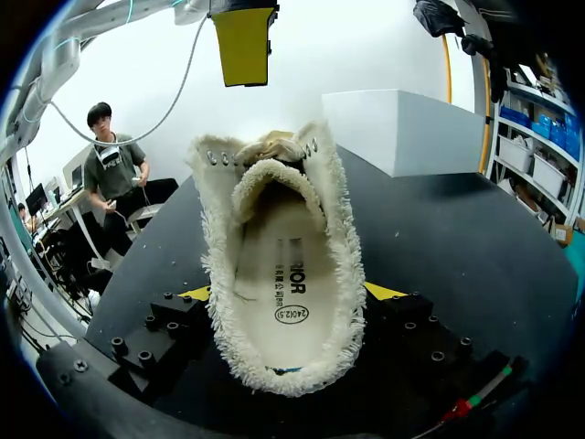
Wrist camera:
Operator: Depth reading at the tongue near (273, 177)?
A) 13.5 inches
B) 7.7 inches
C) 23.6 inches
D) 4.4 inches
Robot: D)
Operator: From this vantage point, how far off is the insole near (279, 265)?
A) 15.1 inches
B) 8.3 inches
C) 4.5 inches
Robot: C)
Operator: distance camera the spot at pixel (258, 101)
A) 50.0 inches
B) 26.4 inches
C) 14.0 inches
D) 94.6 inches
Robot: A)
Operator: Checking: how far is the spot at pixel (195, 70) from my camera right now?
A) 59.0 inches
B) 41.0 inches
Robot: B)
